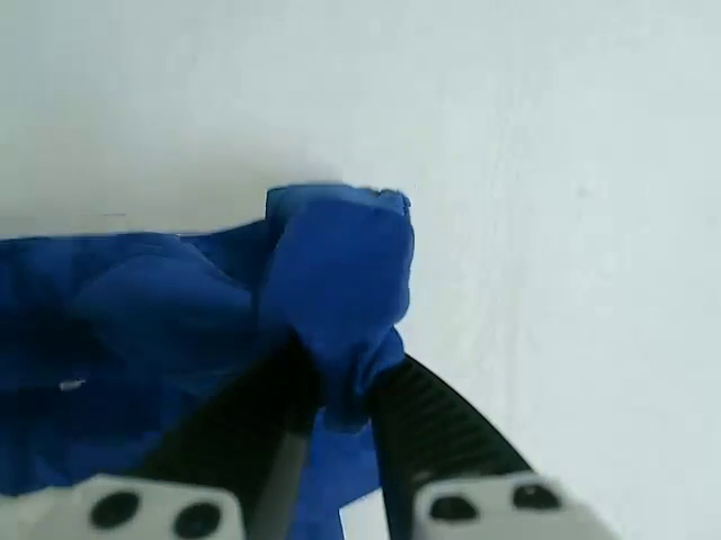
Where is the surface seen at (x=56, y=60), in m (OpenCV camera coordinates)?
(-0.168, -0.115, 0.290)

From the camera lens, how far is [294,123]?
0.289 metres

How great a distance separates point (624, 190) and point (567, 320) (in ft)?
0.269

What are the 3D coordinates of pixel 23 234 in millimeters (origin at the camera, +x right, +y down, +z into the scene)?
(-178, -15, 276)

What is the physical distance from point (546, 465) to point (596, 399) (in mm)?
44

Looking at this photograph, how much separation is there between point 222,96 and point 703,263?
28.6 cm

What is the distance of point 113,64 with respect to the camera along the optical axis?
0.291m

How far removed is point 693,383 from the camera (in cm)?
27.8

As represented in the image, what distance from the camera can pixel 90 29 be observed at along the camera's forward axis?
293mm

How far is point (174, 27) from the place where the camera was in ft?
0.966

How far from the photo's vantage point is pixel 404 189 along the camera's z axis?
28.6cm

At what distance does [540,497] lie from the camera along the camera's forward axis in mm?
76

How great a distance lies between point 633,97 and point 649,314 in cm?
12.6

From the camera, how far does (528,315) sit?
0.915 feet

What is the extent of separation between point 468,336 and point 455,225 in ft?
0.202

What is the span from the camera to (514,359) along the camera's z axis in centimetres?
27.5

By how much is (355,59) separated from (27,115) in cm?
18.6

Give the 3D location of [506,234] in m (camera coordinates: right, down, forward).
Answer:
(0.085, -0.015, 0.285)
